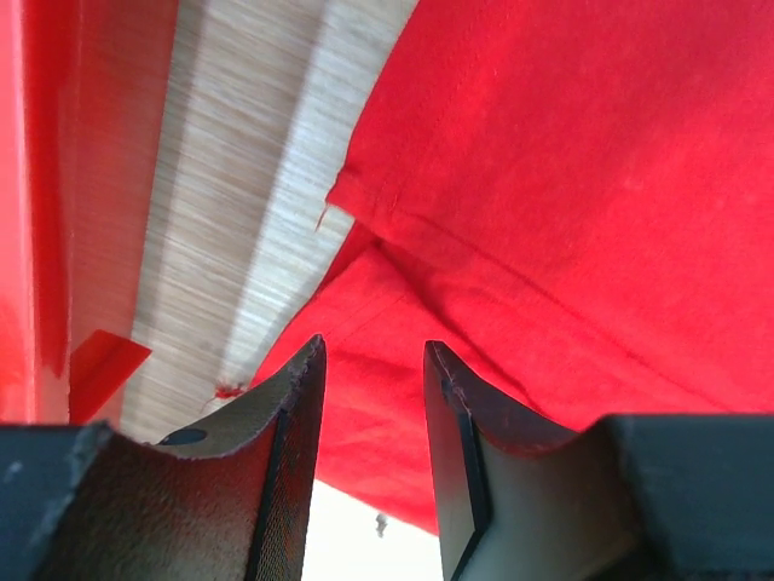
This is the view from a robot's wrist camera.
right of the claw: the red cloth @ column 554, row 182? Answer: Yes
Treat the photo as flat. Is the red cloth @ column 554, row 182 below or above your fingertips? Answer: In the photo, the red cloth @ column 554, row 182 is above the fingertips.
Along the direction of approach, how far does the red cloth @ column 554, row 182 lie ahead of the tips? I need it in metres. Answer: Still 0.035 metres.
